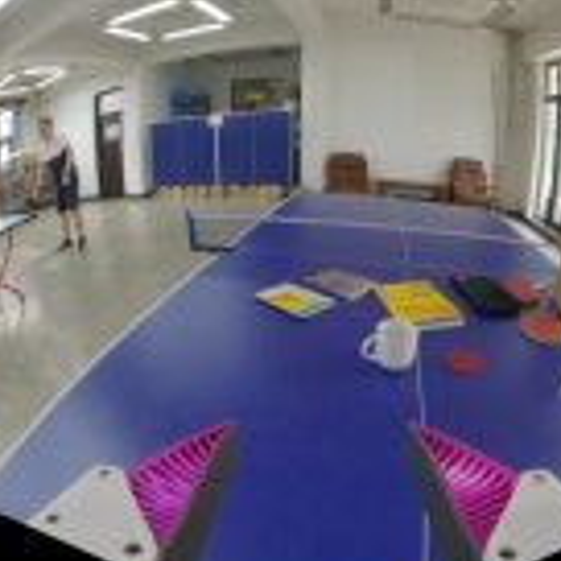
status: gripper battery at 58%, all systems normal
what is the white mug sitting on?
the white mug is sitting on the blue ping pong table.
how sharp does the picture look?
a bit blurry and low-res
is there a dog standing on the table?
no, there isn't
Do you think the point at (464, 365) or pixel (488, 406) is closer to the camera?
pixel (488, 406)
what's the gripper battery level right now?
the gripper battery is at 58%.
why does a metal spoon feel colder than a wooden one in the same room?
metal conducts heat away from your hand faster than wood does.
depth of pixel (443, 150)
5.76m
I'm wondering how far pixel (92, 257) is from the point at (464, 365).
4.37m
